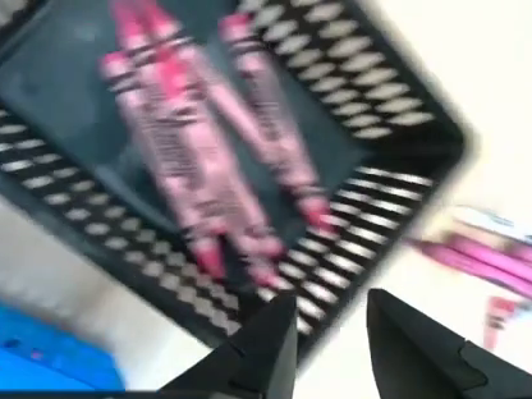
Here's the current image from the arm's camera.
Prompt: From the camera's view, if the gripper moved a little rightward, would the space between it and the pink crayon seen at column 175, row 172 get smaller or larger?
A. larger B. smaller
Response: A

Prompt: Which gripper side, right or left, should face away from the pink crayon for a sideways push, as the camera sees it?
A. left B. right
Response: B

